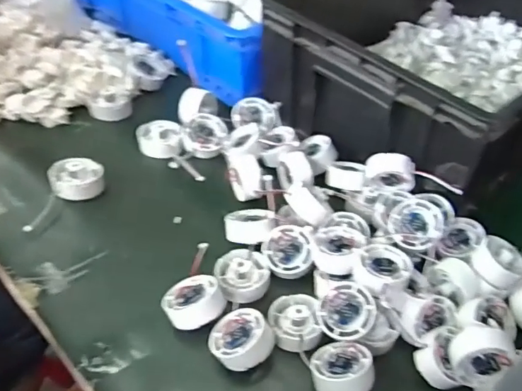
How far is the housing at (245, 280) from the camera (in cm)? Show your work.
Edges: (213, 274), (270, 274)
Physical span ~ 6.1 cm
Span in the image = 270 - 213 = 57 px
Focal length ~ 480 px
Distance from the camera = focal length * physical span / span in the image = 480 * 6.1 / 57 = 51.4 cm
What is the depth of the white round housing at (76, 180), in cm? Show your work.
Edges: (48, 179), (105, 179)
Physical span ~ 7.0 cm
Span in the image = 105 - 48 = 57 px
Distance from the camera = focal length * physical span / span in the image = 480 * 7.0 / 57 = 58.9 cm
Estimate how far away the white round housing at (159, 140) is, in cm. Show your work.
Edges: (136, 139), (182, 139)
Physical span ~ 6.1 cm
Span in the image = 182 - 136 = 46 px
Distance from the camera = focal length * physical span / span in the image = 480 * 6.1 / 46 = 63.7 cm
